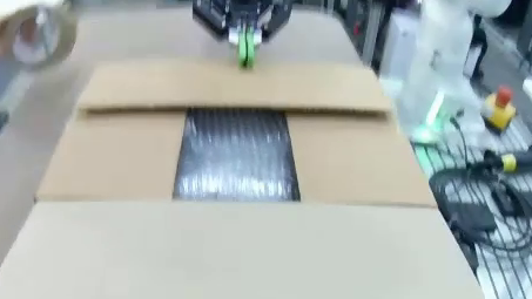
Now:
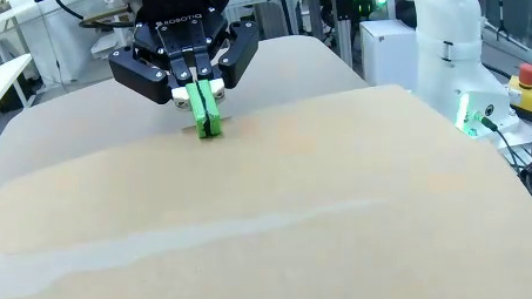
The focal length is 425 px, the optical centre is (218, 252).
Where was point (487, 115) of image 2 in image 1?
[457, 117]
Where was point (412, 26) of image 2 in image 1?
hidden
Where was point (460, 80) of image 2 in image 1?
[440, 84]
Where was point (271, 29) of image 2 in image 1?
out of view
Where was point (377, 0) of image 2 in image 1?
out of view
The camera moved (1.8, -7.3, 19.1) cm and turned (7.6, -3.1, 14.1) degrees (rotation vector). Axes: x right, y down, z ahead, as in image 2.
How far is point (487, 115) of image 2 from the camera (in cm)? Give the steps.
Same point in image 1: (457, 117)
Lens distortion: too large to triangulate
Depth ≈ 60.4 cm
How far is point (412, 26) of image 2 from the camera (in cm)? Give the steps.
Same point in image 1: hidden, so can't triangulate
Depth ≈ 174.9 cm
